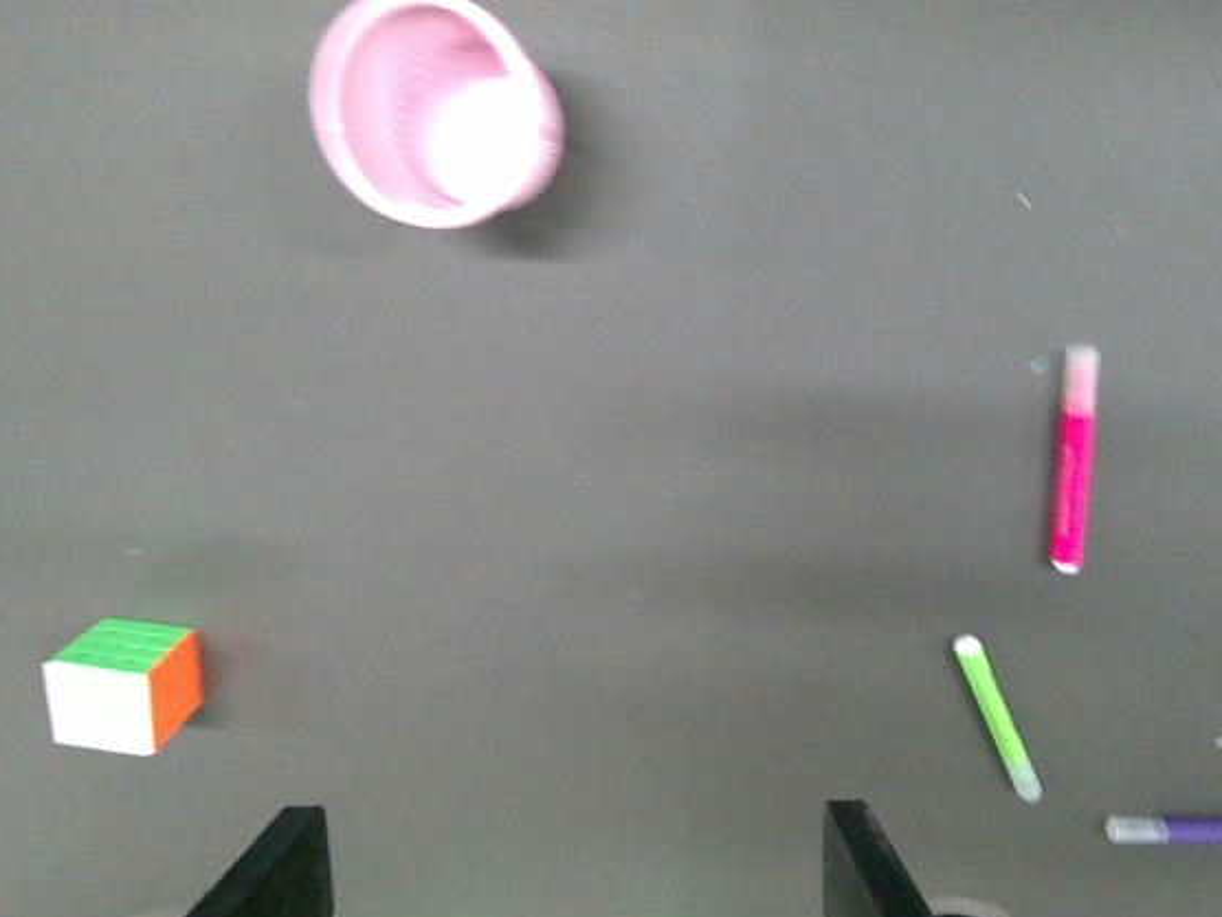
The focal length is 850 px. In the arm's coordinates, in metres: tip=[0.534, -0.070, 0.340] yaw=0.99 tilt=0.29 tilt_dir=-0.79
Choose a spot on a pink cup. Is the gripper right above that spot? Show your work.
Pink cup: pixel (438, 122)
Where the gripper would land: (651, 421)
Error right in the image ≈ -0.108 m
Error up in the image ≈ 0.160 m
Image right, in the arm's axes = (cos(yaw), sin(yaw)) = (cos(0.99), sin(0.99)) = (0.549, 0.836)
Image up, in the arm's axes = (-sin(yaw), cos(yaw)) = (-0.836, 0.549)
Move = error right × image right + error up × image up = -0.108 × (0.549, 0.836) + 0.160 × (-0.836, 0.549) = (-0.193, -0.002) m
New position = tip + move = (0.534, -0.070) + (-0.193, -0.002) = (0.341, -0.072) m
Length of the move = √((-0.193)² + (-0.002)²) = 0.193 m
Lined up (within 0.02 m)? 0.193 ≥ 0.02, so no
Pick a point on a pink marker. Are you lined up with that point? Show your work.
Pink marker: pixel (1082, 361)
Where the gripper would land: (651, 421)
Error right in the image ≈ 0.240 m
Error up in the image ≈ 0.033 m
Image right, in the arm's axes = (cos(yaw), sin(yaw)) = (cos(0.99), sin(0.99)) = (0.549, 0.836)
Image up, in the arm's axes = (-sin(yaw), cos(yaw)) = (-0.836, 0.549)
Move = error right × image right + error up × image up = 0.240 × (0.549, 0.836) + 0.033 × (-0.836, 0.549) = (0.104, 0.219) m
New position = tip + move = (0.534, -0.070) + (0.104, 0.219) = (0.638, 0.149) m
Length of the move = √(0.104² + 0.219²) = 0.242 m
Lined up (within 0.02 m)? 0.242 ≥ 0.02, so no
